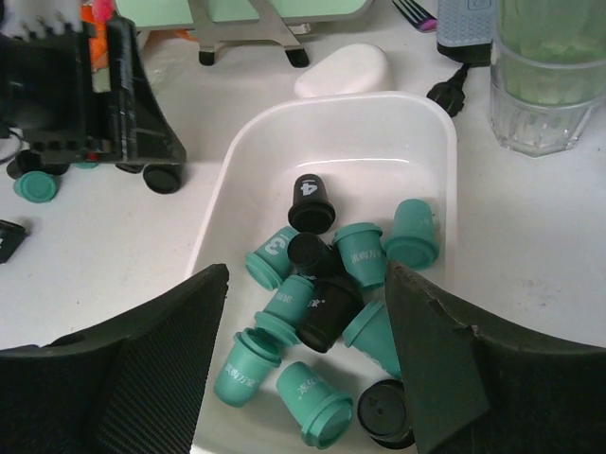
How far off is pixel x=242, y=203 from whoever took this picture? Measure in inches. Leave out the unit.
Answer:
11.6
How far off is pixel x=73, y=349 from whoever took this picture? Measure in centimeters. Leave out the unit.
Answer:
6.6
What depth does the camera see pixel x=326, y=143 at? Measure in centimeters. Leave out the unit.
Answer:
31.3
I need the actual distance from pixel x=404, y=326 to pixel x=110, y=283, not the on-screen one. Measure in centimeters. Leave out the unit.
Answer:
31.1
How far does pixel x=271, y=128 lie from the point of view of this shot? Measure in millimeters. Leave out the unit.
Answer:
300
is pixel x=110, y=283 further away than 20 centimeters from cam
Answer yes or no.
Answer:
yes
